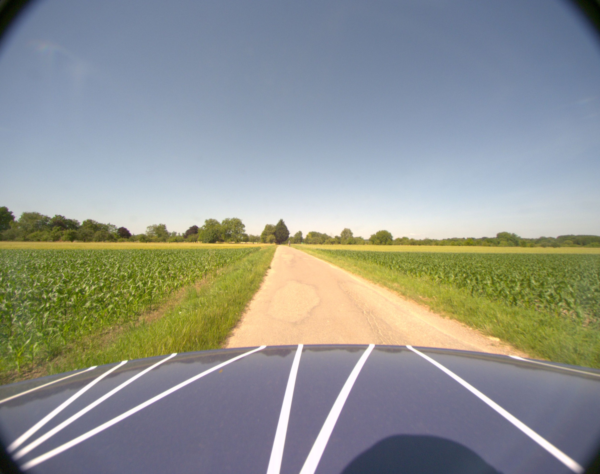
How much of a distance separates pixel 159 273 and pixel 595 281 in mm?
19220

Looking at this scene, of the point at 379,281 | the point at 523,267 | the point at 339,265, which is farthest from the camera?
the point at 523,267

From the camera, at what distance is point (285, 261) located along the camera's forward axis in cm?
1504

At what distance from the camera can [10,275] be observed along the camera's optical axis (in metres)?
9.38

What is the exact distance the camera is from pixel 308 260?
14960mm

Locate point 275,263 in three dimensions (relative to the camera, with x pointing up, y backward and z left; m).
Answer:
(-1.58, -13.55, 1.66)

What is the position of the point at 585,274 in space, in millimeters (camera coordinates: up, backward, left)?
(-1859, -11168, -15045)

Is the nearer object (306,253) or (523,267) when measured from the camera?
(523,267)

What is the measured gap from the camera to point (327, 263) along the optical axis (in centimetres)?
1407

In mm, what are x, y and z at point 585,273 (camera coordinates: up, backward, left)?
(-1892, -11722, -15791)

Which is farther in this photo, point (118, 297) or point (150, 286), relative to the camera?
point (150, 286)

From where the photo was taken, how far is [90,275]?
26.9ft

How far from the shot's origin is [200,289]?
22.2ft

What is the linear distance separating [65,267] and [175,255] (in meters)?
8.33

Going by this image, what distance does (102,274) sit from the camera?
889 cm

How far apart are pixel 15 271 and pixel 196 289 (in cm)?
1012

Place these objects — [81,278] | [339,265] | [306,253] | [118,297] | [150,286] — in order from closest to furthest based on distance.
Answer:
[118,297] < [150,286] < [81,278] < [339,265] < [306,253]

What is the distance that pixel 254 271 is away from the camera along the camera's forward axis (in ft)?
27.9

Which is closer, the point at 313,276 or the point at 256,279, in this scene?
the point at 256,279

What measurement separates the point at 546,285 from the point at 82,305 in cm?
1474

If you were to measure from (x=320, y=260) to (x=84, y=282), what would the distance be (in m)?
12.5

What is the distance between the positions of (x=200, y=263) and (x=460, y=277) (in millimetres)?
12778

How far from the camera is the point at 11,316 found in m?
4.26
